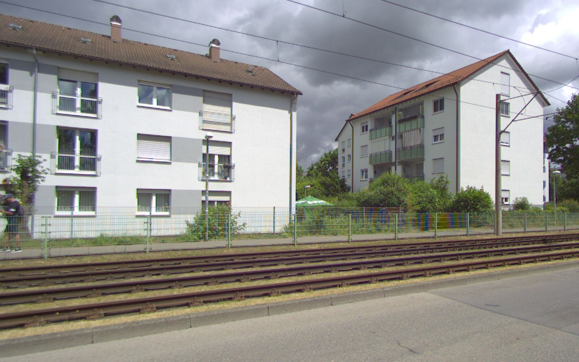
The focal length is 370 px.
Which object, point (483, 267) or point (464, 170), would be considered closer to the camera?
point (483, 267)

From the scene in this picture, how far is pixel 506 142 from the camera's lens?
35.2 m

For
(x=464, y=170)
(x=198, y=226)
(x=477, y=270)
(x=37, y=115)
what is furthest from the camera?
(x=464, y=170)

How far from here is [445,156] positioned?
1310 inches

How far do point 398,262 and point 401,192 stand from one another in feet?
39.4

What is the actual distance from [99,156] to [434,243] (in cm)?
1629

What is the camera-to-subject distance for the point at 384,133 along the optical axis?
133 feet

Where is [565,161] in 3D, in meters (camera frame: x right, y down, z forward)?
(33.23, -2.34, 43.19)

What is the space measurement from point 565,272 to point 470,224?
52.8ft

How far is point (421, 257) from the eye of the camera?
10.5 m

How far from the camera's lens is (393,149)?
1556 inches

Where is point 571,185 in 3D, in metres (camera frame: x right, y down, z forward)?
(38.04, 0.58, 48.14)

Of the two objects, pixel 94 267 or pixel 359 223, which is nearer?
pixel 94 267

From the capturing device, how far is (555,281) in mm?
6701

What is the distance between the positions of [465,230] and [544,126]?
35.8 metres

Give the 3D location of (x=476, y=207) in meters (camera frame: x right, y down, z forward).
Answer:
(12.25, 1.65, 23.73)

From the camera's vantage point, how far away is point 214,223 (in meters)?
15.1

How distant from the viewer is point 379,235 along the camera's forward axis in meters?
15.8

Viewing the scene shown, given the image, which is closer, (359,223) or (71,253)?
(71,253)

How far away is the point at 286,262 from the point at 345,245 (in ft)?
12.5

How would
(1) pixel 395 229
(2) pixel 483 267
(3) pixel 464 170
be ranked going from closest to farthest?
(2) pixel 483 267, (1) pixel 395 229, (3) pixel 464 170

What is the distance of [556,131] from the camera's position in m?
42.7

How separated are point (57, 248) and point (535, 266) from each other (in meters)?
11.9
